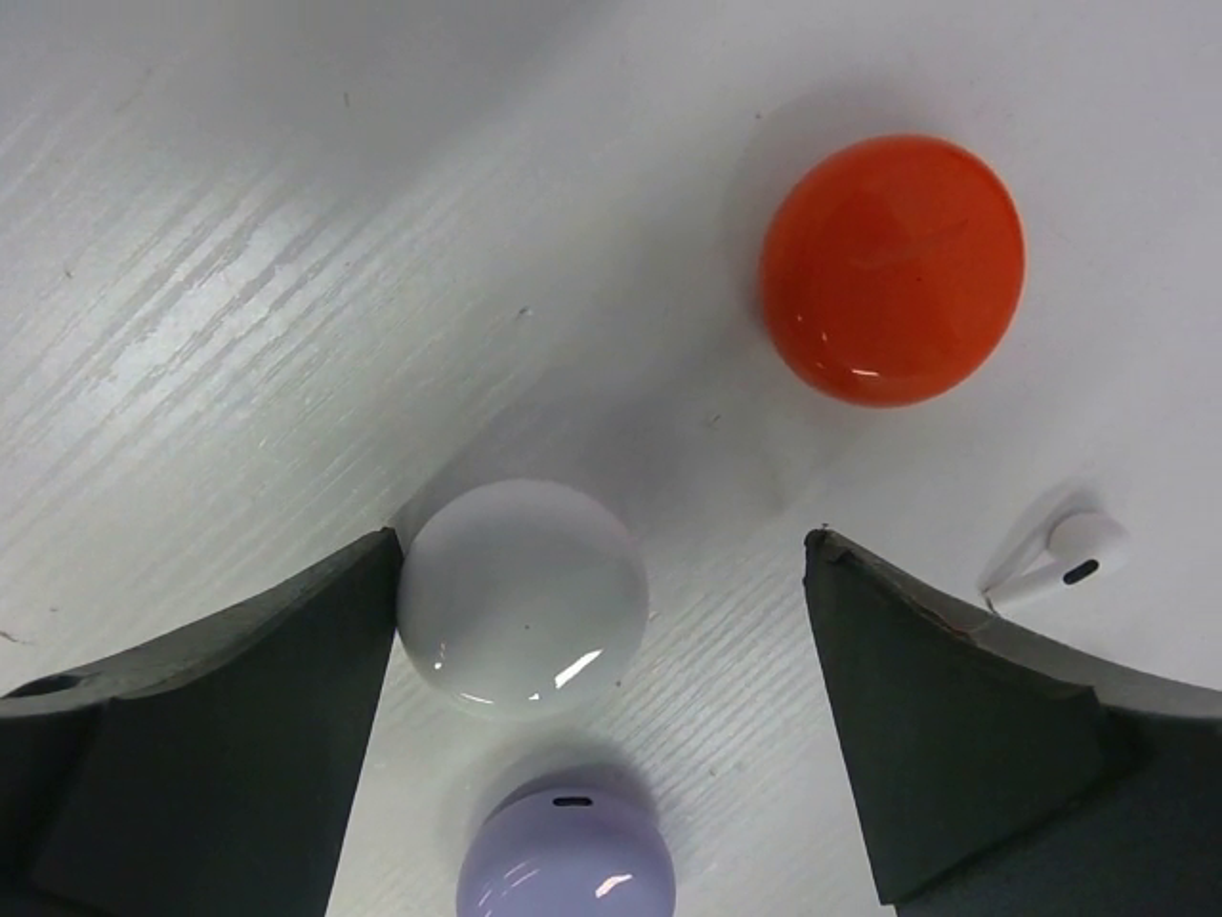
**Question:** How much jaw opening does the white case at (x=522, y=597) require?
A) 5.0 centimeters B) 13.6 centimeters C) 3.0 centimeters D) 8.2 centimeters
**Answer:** A)

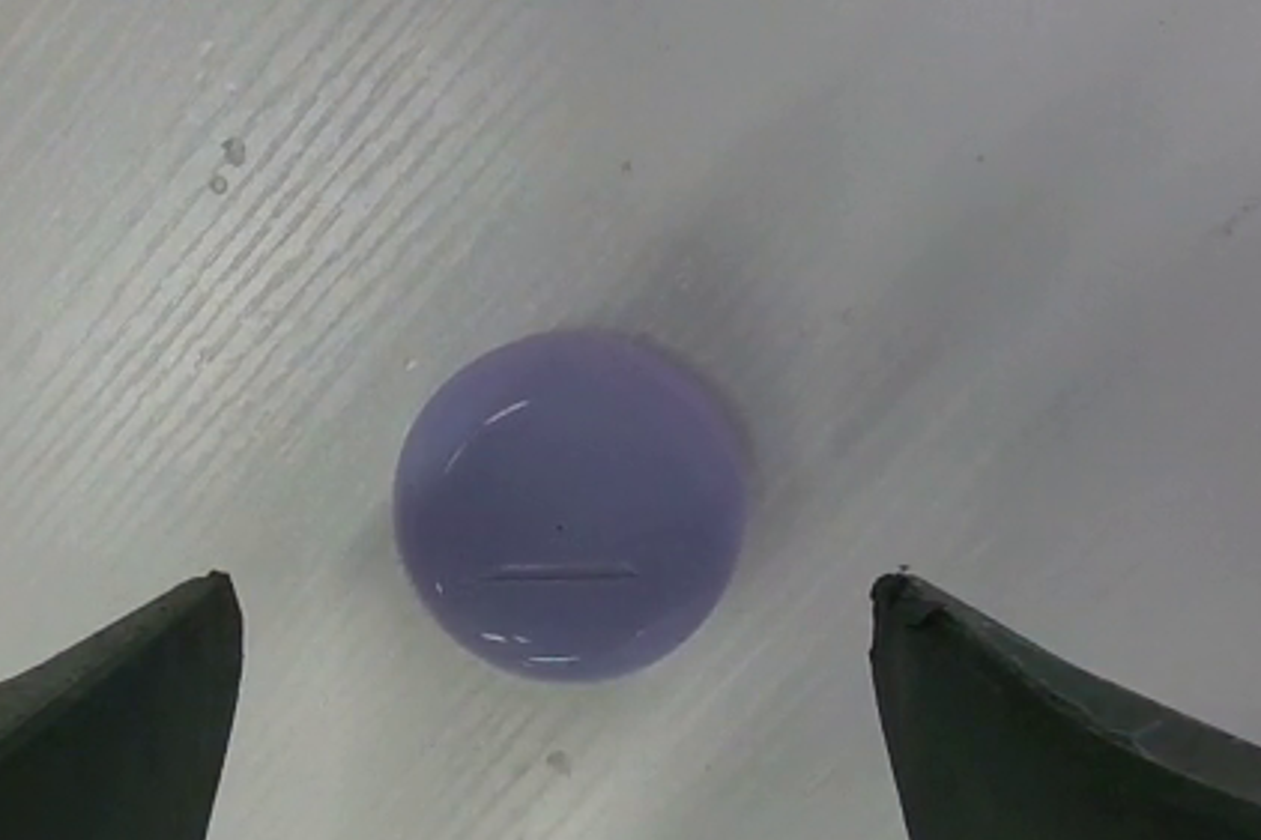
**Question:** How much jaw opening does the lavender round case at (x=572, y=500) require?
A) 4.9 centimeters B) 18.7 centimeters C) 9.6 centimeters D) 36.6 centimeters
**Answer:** A)

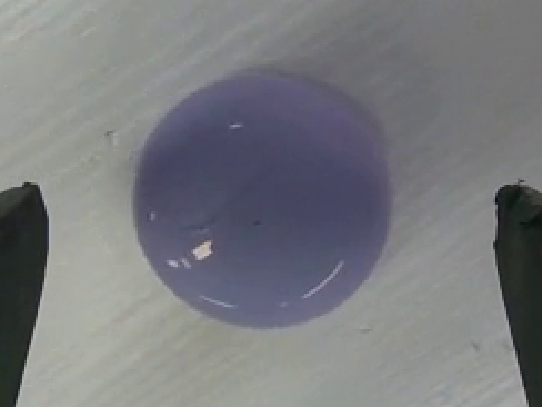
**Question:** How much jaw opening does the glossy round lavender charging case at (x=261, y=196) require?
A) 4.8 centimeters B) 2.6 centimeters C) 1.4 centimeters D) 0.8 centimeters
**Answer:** A)

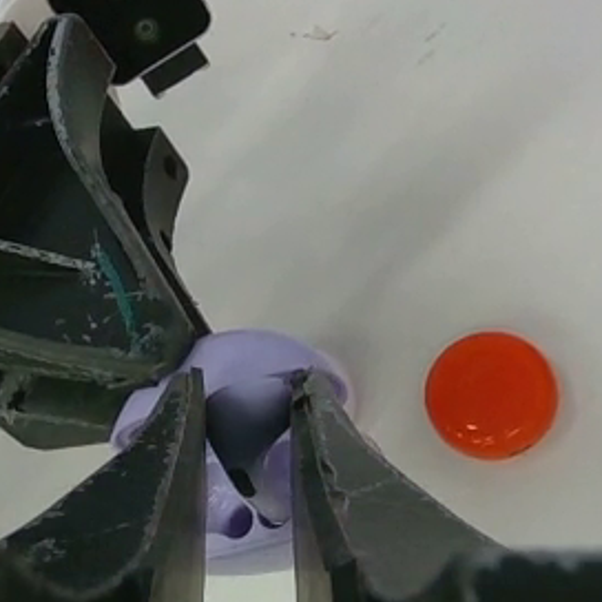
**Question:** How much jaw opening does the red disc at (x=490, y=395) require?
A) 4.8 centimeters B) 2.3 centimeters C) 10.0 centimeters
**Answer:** A)

